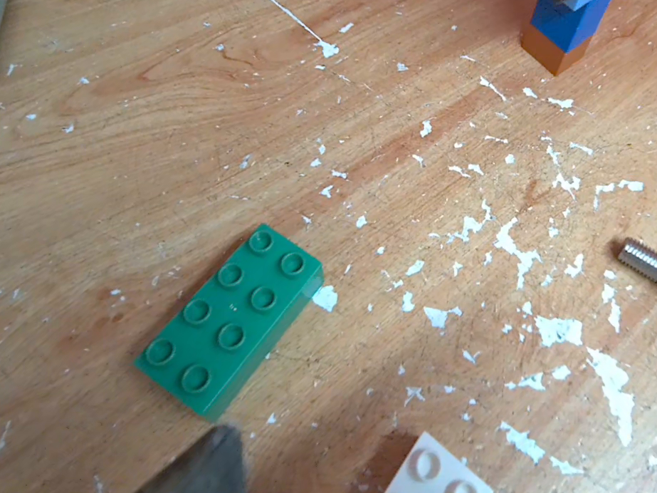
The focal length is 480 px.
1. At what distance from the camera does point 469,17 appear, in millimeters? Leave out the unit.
294
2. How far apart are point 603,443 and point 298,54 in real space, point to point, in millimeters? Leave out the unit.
245
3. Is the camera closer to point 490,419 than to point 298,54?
yes
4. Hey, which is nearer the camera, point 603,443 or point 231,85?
point 603,443
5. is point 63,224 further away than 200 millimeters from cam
yes
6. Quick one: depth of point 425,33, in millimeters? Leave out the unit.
289
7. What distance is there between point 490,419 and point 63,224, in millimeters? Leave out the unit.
198
